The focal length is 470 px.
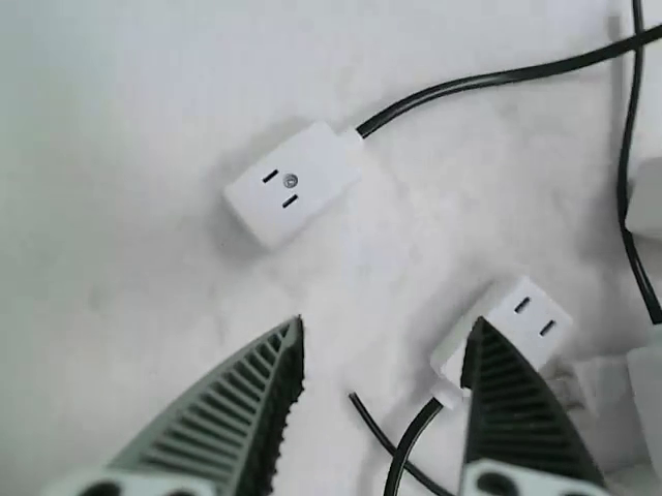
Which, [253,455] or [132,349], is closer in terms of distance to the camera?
[253,455]

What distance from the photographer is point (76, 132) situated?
0.685 ft

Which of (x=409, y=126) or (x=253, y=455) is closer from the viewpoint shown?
(x=253, y=455)

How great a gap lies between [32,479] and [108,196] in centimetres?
12.6

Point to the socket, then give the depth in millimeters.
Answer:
[292,186], 190 millimeters

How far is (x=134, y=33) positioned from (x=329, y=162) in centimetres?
10.8

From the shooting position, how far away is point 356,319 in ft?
0.659

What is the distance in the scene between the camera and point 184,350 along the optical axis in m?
0.202

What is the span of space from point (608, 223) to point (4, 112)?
0.270 meters

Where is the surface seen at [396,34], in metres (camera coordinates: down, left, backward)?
(-0.095, -0.029, -0.206)

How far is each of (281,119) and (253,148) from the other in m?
0.018

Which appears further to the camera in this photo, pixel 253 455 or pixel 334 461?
pixel 334 461

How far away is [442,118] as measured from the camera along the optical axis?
204 mm

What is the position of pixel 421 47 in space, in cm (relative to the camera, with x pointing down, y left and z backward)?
(-8.9, -3.9, -20.6)

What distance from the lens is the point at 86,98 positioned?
209mm

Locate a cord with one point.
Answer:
(414,428)

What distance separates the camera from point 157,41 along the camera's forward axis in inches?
8.25

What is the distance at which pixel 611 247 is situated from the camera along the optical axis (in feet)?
0.654

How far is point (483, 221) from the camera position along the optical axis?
20.1 cm
